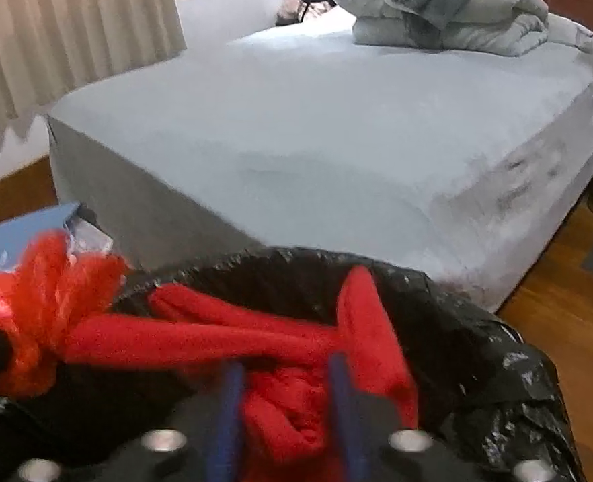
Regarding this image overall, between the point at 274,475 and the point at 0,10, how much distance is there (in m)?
2.327

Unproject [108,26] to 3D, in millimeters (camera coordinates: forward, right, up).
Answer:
(1850, -1002, 1177)

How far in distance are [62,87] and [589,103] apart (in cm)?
231.1

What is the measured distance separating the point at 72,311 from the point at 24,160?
2.292 metres

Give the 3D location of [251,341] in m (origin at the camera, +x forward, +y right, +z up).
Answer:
(0.120, -0.013, -0.030)

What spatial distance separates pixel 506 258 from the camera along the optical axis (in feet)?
2.170

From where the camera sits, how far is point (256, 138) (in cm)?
65.0

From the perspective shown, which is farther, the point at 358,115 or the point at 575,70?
the point at 575,70

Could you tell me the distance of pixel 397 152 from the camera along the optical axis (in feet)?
1.763

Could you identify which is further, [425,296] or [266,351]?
[425,296]

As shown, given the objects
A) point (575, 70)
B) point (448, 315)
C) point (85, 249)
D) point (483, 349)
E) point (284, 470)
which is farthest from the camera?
point (575, 70)

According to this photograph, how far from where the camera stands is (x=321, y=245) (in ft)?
1.435

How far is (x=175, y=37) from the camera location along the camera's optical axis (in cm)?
212.8

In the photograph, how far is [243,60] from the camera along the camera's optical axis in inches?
53.40

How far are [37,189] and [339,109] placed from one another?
1.944 metres

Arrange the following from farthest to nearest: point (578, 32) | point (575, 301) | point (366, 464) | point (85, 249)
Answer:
point (578, 32), point (575, 301), point (85, 249), point (366, 464)

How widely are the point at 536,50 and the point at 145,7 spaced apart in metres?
1.961

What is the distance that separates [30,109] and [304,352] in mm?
2314

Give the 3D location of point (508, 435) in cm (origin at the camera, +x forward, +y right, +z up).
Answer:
(15.4, 9.7, -8.6)

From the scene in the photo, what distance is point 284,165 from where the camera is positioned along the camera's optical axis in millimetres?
550

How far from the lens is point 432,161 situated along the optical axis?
513 millimetres

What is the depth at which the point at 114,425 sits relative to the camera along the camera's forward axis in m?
0.269

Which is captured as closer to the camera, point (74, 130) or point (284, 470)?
point (284, 470)
